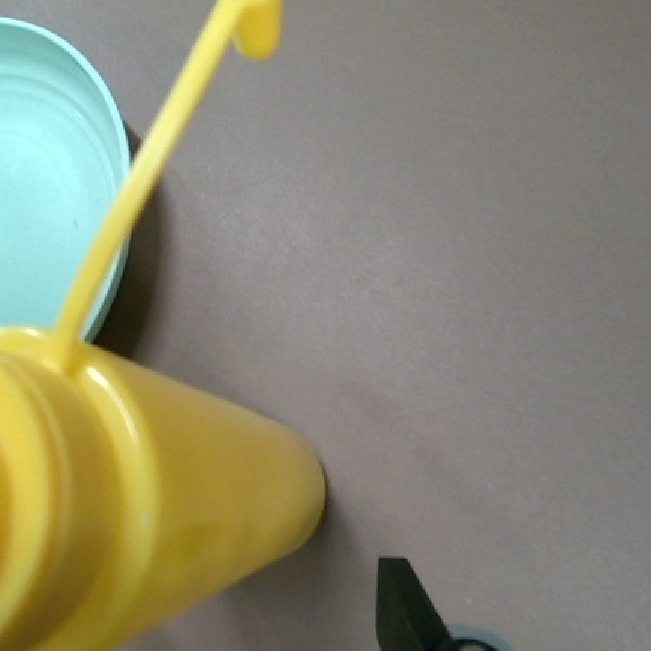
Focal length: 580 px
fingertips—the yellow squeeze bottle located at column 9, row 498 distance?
The yellow squeeze bottle located at column 9, row 498 lies roughly 116 millimetres from the fingertips.
